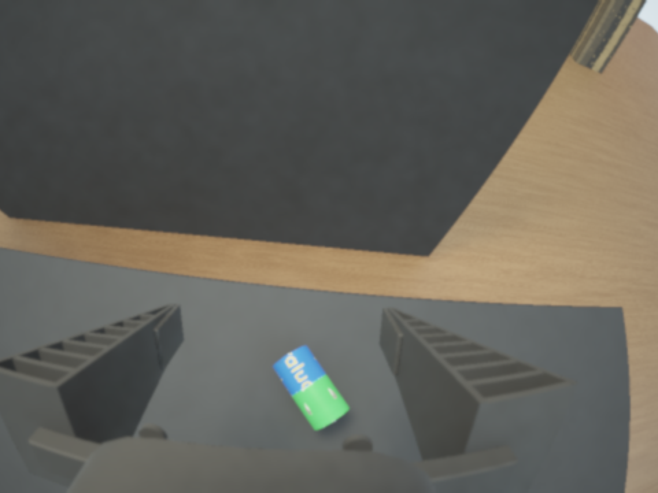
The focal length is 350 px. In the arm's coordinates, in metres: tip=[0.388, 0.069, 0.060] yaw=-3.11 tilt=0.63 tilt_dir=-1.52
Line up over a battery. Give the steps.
Battery: pixel (310, 388)
Where the gripper would land if lowered vertically: (291, 356)
Error right in the image ≈ 0.012 m
Error up in the image ≈ -0.022 m
Image right, in the arm's axes = (cos(yaw), sin(yaw)) = (cos(-3.11), sin(-3.11)) = (-1.000, -0.032)
Image up, in the arm's axes = (-sin(yaw), cos(yaw)) = (0.032, -1.000)
Move = error right × image right + error up × image up = 0.012 × (-1.000, -0.032) + (-0.022) × (0.032, -1.000) = (-0.013, 0.022) m
Goal = tip + move = (0.388, 0.069) + (-0.013, 0.022) = (0.375, 0.091) m
Distance to move = √((-0.013)² + 0.022²) = 0.026 m
Lined up before moving (within 0.02 m)? 0.026 ≥ 0.02, so no
